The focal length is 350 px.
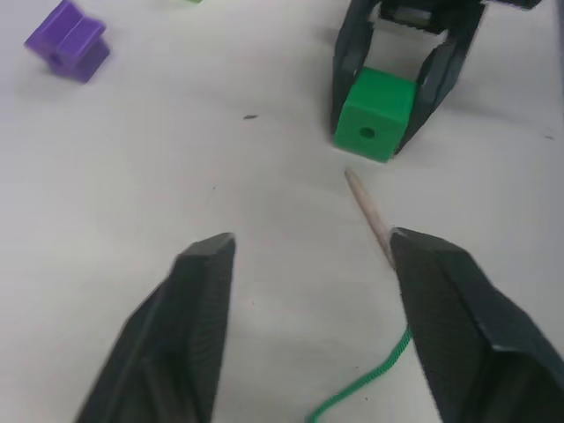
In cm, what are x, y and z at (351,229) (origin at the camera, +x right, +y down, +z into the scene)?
(3.2, 0.9, 15.9)

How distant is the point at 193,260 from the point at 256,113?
13.6 cm

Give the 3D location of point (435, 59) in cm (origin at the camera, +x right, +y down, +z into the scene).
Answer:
(7.0, -6.8, 15.7)

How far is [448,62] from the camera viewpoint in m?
0.156

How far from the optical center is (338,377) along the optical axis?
129 mm

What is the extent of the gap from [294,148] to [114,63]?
0.128m

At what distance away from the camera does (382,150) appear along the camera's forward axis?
16.4cm

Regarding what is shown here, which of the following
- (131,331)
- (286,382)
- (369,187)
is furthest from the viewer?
(369,187)

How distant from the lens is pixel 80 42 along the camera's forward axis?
0.593 feet

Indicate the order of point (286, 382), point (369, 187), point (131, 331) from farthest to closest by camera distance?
point (369, 187), point (286, 382), point (131, 331)

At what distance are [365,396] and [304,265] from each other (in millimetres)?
54

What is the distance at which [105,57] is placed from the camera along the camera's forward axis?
0.210 m

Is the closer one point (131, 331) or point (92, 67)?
point (131, 331)

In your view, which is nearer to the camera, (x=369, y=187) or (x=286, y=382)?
(x=286, y=382)

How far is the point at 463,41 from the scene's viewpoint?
0.513 feet

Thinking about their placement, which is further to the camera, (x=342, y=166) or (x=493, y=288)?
(x=342, y=166)

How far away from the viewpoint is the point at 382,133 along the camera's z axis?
15.7cm

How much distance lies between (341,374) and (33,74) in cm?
23.7

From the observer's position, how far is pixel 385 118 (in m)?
0.150

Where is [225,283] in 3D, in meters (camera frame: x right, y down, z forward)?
(-0.013, 0.017, 0.081)

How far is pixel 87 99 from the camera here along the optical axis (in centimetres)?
20.0

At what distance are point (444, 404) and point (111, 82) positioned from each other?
0.224 meters

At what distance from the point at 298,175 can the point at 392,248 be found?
81mm
